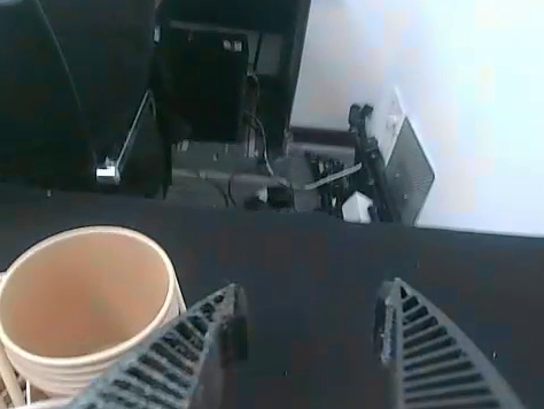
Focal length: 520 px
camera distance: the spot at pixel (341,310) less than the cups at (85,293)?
nope

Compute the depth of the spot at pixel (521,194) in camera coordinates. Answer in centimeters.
88.4 centimeters

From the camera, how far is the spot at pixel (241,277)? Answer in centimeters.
44.7 centimeters

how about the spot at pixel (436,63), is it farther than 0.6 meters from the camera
yep

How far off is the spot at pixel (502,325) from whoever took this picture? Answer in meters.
0.439 meters

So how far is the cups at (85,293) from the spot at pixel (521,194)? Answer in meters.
0.809 meters

